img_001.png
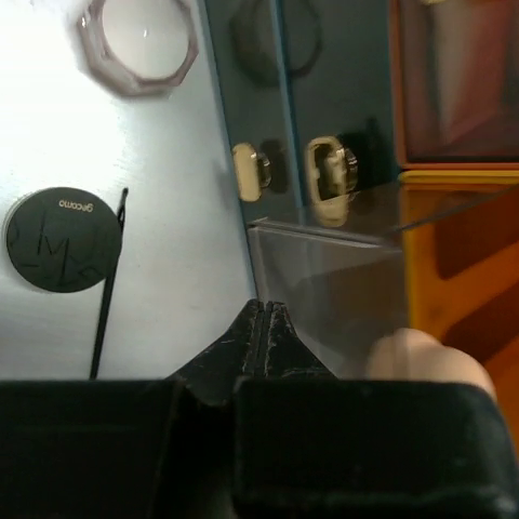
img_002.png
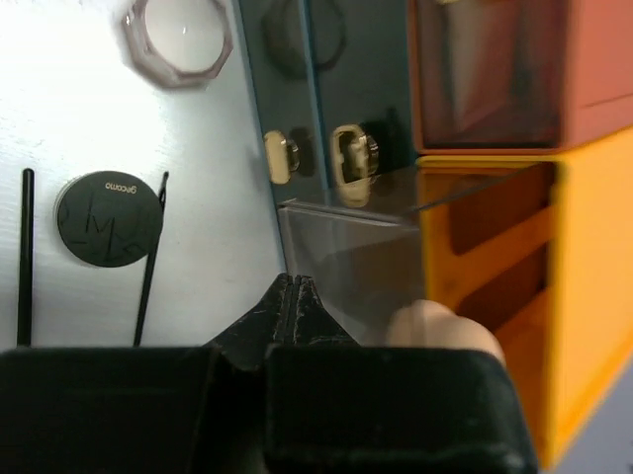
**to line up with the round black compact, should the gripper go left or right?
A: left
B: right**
A: left

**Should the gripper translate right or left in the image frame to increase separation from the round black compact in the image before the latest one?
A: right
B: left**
A: right

